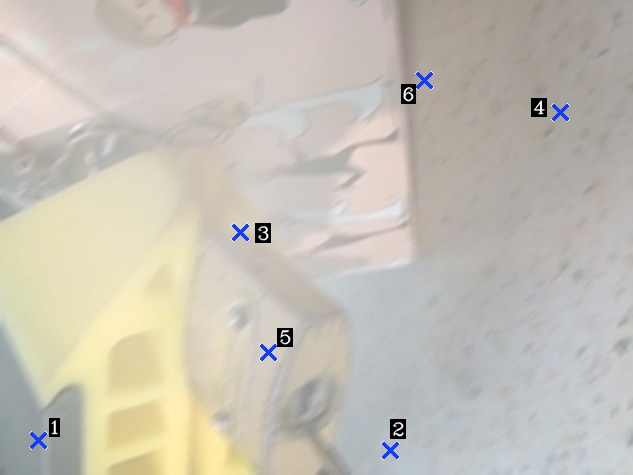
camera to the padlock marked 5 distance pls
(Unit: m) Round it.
0.11 m
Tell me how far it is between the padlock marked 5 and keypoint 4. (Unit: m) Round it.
0.10 m
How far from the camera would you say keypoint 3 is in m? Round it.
0.12 m
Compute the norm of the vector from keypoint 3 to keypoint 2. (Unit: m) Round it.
0.19 m
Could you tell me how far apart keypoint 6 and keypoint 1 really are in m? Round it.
0.17 m
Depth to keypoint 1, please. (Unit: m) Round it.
0.12 m
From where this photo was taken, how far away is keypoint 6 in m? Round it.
0.25 m
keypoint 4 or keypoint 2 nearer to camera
keypoint 4
